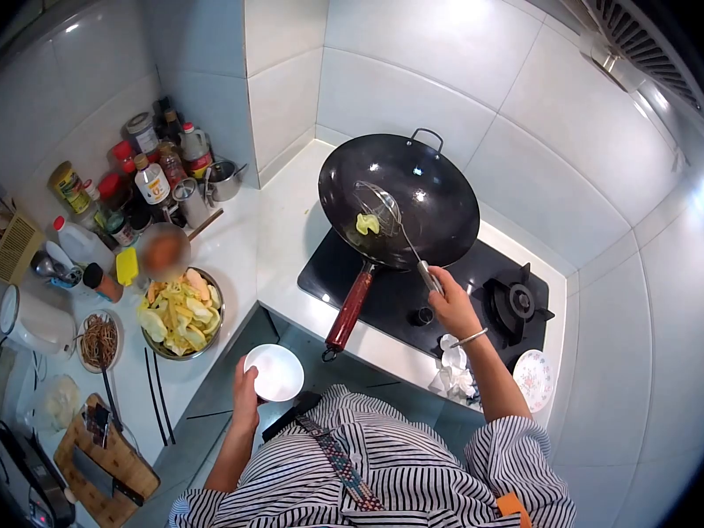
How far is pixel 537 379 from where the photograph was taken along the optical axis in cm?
60.8

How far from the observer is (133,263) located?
511 millimetres

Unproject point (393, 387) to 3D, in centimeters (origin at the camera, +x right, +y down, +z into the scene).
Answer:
(21.8, 62.9, 126.7)

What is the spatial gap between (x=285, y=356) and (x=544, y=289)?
0.856m

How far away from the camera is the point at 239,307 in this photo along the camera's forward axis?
60.3 cm

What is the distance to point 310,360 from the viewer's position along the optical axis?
1.304m

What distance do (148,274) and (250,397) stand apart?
1.471ft

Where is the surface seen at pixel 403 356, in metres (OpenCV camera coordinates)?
(0.123, 0.220, 0.608)

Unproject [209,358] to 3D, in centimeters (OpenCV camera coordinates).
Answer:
(-32.7, 22.0, 53.2)

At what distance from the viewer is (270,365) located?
0.499m

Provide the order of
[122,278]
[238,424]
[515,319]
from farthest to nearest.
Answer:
[515,319] > [122,278] > [238,424]

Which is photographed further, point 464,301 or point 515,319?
point 515,319

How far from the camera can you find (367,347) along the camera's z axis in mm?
610

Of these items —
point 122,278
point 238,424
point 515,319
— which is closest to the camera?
point 238,424

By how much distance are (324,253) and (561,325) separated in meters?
0.855

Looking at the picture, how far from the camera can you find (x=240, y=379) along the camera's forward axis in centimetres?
42.2

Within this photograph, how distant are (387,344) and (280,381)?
0.263 meters

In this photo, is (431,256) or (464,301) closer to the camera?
(464,301)

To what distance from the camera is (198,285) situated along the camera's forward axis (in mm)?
503

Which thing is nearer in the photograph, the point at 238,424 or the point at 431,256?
the point at 238,424

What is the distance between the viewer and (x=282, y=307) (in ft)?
2.028

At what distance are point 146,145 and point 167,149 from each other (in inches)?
5.25

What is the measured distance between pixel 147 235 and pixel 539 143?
3.633 ft
